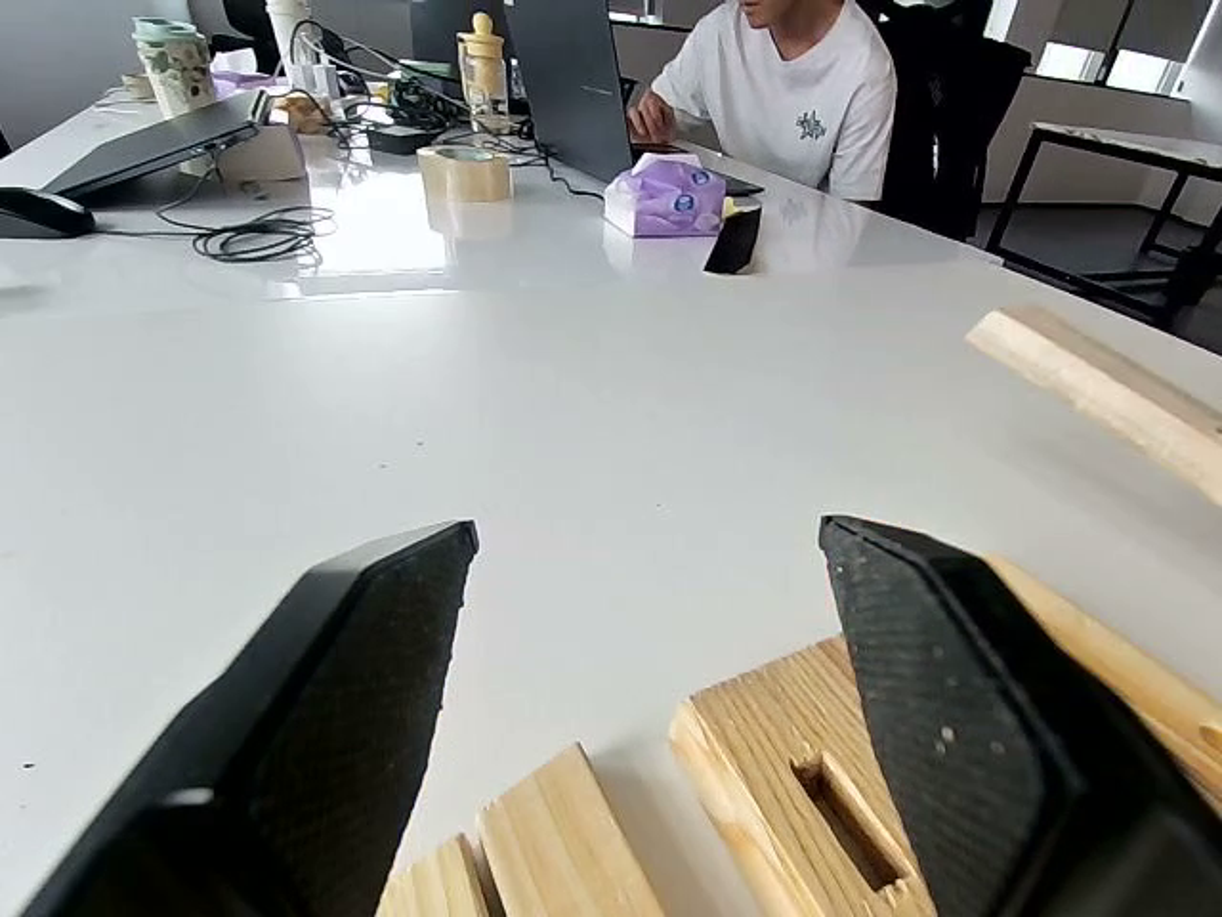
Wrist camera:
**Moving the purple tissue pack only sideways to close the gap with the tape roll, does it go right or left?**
left

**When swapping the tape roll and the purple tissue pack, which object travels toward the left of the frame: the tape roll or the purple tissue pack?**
the purple tissue pack

